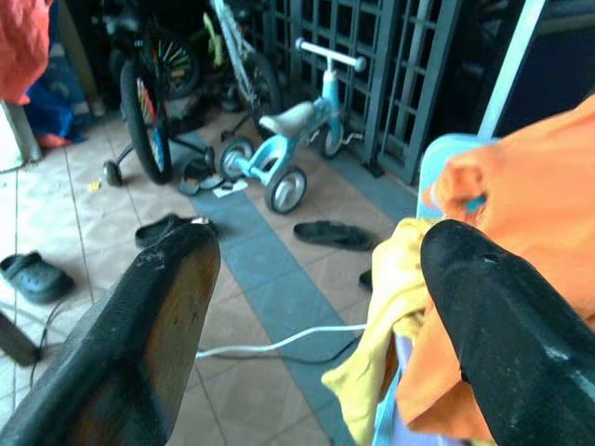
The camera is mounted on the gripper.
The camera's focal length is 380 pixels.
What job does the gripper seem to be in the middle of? Handling laundry or cloths
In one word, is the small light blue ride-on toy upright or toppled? Upright
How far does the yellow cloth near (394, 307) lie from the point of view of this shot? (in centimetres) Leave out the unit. 26.8
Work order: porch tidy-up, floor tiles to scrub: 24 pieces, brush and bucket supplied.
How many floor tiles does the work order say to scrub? 24 pieces
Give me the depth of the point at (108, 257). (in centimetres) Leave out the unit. 110.5
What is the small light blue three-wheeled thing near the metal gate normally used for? It is for a young child to sit on and ride around.
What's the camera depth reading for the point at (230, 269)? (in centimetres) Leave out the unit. 107.1
